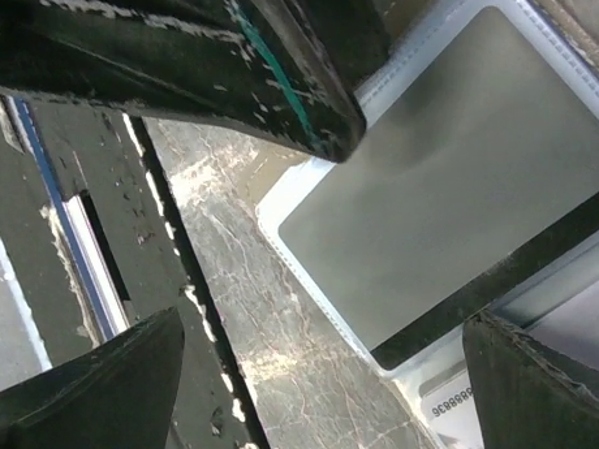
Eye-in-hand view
The scene depth at the spot at (318, 9) is 13.5 cm.
The distance from the camera to the spot at (108, 37) comes out to 11.4 cm.
The camera sees the spot at (102, 228) at a depth of 24.7 cm.
Depth comparison of the spot at (362, 30) and the spot at (108, 14): the farther is the spot at (362, 30).
The spot at (498, 349) sits 11.7 cm from the camera.
The spot at (264, 83) sits 11.4 cm from the camera.
